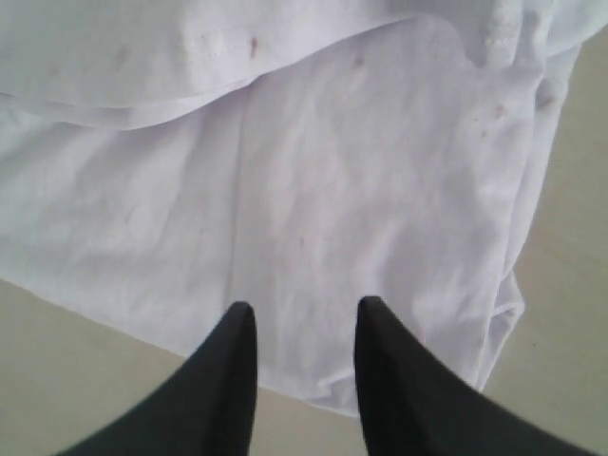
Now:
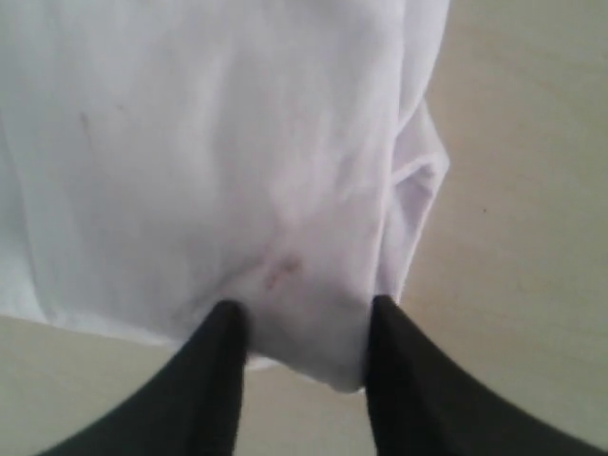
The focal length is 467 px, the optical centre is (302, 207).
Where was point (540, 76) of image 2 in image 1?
[567, 265]
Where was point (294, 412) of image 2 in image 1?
out of view
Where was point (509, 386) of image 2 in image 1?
out of view
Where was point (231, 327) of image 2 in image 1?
on the gripper
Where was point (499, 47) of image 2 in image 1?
[542, 244]
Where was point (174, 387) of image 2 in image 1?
on the gripper
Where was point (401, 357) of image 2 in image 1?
on the gripper
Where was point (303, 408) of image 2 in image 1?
out of view
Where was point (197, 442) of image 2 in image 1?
on the gripper
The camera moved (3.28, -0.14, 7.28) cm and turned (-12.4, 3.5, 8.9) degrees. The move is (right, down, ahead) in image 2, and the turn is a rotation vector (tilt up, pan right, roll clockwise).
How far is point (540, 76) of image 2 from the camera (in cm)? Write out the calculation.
Same point in image 1: (567, 265)
Lens distortion: small
Corrected for the turn = (567, 265) rotated by (12.4, -3.5, -8.9) degrees = (530, 125)
Disparity in y = 125 - 76 = 49 px
Pixels from centre = 125 - 207 = -82 px
Depth = (focal length * move down - pixels from centre * move ahead) / disparity = (467 * (-0.14) - (-82) * 7.28) / 49 = (-65.38 - (-596.96)) / 49 = 531.58 / 49 = 10.8 cm
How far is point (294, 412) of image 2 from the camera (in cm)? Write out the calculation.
Same point in image 1: out of view, so can't triangulate
Estimated depth ~ 15.3 cm
